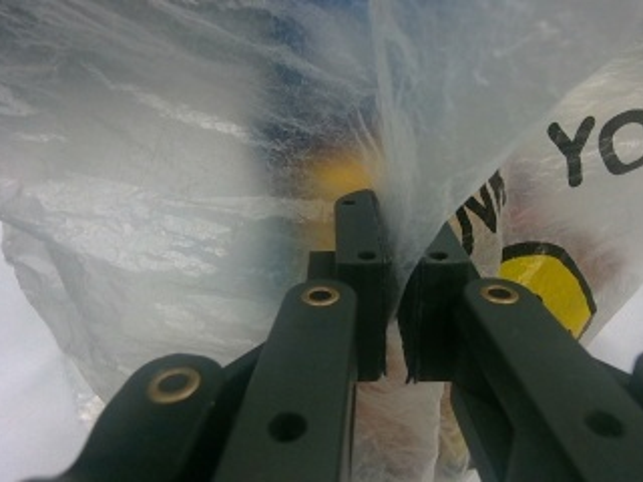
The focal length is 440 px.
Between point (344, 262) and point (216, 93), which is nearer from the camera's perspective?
point (344, 262)

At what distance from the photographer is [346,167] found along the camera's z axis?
152 mm

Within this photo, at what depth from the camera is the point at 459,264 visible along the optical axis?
83mm

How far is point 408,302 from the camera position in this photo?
87mm

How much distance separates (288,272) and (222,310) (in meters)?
0.030

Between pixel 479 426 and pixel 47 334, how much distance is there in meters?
0.230

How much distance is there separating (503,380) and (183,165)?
0.458ft

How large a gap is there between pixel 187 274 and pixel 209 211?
0.084ft

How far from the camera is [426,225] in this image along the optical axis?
0.336 feet

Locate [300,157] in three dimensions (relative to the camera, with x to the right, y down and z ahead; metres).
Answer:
(-0.007, -0.030, 0.157)

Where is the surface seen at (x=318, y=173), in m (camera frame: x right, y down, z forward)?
(-0.001, -0.024, 0.156)

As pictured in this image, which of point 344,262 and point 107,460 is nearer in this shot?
point 107,460

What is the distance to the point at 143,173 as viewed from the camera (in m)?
0.169

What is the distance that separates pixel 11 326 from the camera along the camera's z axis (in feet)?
0.763

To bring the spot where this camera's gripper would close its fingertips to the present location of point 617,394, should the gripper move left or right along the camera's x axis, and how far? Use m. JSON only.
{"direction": "right", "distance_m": 0.019}

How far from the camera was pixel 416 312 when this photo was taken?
0.086m

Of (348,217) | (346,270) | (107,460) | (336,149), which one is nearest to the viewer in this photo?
(107,460)

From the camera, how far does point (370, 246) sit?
0.092 meters

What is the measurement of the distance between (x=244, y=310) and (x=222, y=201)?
42mm

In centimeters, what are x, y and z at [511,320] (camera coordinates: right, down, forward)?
(3.1, 1.3, 6.8)

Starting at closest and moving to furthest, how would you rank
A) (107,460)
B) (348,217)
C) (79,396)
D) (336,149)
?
(107,460)
(348,217)
(336,149)
(79,396)

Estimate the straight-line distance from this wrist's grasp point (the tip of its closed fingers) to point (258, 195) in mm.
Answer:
70

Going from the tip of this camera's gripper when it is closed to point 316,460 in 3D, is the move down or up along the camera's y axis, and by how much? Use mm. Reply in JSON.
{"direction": "down", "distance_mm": 22}

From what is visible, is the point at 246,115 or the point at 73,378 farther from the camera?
the point at 73,378

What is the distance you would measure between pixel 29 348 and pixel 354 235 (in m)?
0.204

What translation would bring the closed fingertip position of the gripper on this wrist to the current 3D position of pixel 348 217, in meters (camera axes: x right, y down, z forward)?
(-0.011, -0.008, -0.003)

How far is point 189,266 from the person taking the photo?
0.558 ft
